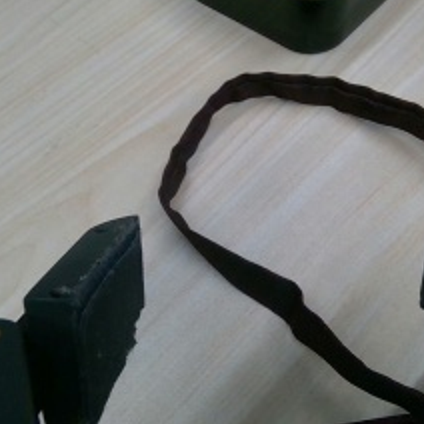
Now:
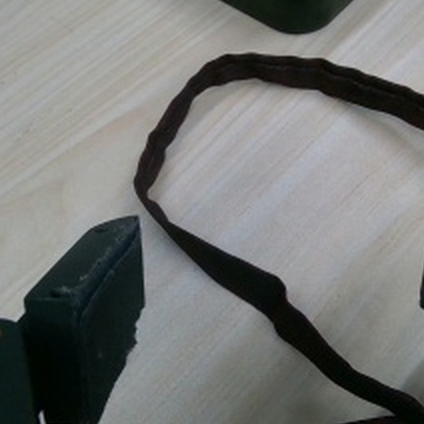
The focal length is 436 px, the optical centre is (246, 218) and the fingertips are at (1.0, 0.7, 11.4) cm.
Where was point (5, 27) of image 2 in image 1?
[35, 48]
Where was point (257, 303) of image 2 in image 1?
[274, 307]
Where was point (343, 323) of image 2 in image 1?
[356, 326]
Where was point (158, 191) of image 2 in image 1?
[180, 201]
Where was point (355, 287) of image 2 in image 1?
[367, 292]
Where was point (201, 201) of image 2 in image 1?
[220, 210]
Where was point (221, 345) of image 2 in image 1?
[240, 346]
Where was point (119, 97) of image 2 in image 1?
[143, 113]
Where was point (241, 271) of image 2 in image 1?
[259, 276]
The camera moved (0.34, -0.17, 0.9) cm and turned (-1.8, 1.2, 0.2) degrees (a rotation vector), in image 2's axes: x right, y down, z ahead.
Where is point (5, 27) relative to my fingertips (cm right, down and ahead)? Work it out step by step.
In image 1: (35, 48)
Lens distortion: small, but the shift is too small to rely on once the turn is undone
Depth by eye: about 21.4 cm
Right of the camera: about -12.0 cm
Down from the camera: about -9.5 cm
From the fingertips = (right, down, depth) - fingertips = (-12.0, -9.5, 21.4) - (1.0, 0.7, 11.4) = (-13.0, -10.2, 10.0) cm
Between the fingers? no
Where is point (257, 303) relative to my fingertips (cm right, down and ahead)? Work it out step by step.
In image 1: (274, 307)
Lens distortion: small
Corrected for the turn = (274, 307) rotated by (1.8, -1.2, -0.2) degrees = (265, 293)
Parallax in y = 293 - 303 = -10 px
Pixels from centre = 293 - 218 = 75 px
Depth = (focal length * move down - pixels from centre * move ahead) / parallax = (436 * (-0.17) - 75 * 0.9) / (-10) = (-74.12 - 67.5) / (-10) = -141.62 / (-10) = 14.2 cm
Right of the camera = (x - centre x) * depth / focal length = (257 - 246) * 14.2 / 436 = 0.4 cm
Down from the camera = (y - centre y) * depth / focal length = (303 - 218) * 14.2 / 436 = 2.8 cm
From the fingertips = (right, down, depth) - fingertips = (0.4, 2.8, 14.2) - (1.0, 0.7, 11.4) = (-0.6, 2.1, 2.8) cm
Between the fingers? no
